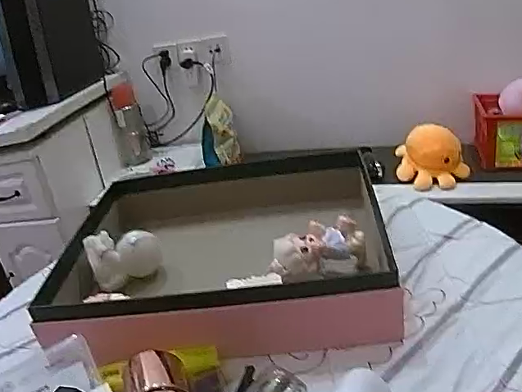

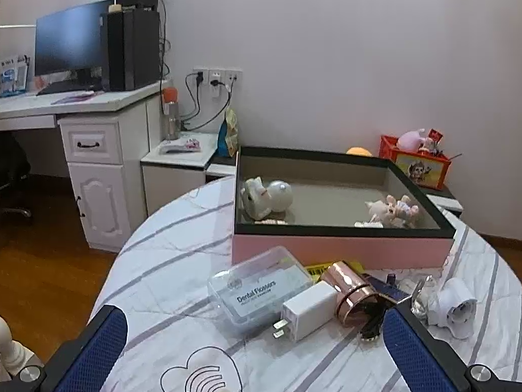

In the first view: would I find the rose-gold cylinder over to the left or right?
left
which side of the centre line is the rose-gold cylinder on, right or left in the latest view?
right
